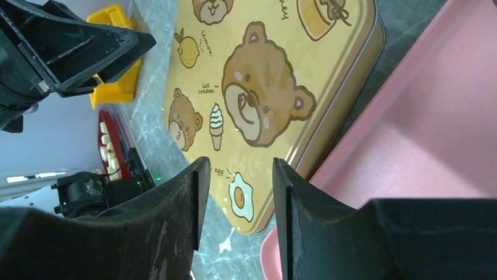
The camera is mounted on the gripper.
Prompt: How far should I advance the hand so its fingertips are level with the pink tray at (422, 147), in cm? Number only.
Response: 1.6

